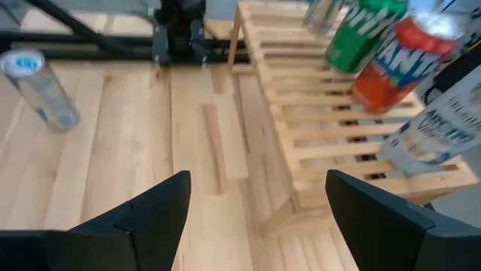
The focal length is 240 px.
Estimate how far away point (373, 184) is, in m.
0.283
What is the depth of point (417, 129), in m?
0.261
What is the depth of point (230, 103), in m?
0.534
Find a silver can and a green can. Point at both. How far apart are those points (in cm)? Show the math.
Silver can: pixel (25, 68), depth: about 33.2 cm
Green can: pixel (373, 16), depth: about 30.0 cm
Gap in the image plane: about 46.3 cm
Depth gap = 33.2 - 30.0 = 3.2 cm
Straight-line distance = sqrt(gap in the image plane^2 + depth gap^2) = sqrt(46.3^2 + 3.2^2) = 46.4 cm
